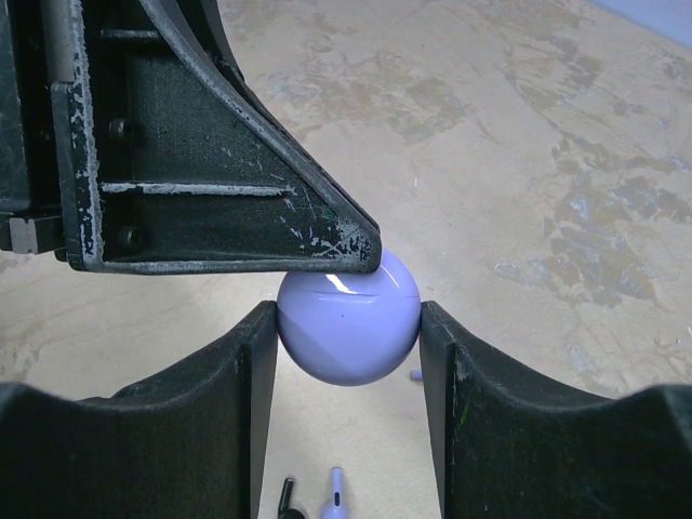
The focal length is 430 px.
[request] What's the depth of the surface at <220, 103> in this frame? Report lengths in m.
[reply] About 0.116 m.
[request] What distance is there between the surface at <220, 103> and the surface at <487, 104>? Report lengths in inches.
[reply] Somewhere around 14.5 in.
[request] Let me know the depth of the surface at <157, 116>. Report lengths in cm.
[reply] Estimated at 11.6 cm.
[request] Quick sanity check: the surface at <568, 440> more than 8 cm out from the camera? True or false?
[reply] false
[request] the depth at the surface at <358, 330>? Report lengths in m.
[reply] Estimated at 0.133 m.
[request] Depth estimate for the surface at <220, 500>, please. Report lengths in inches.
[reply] Close to 3.3 in.
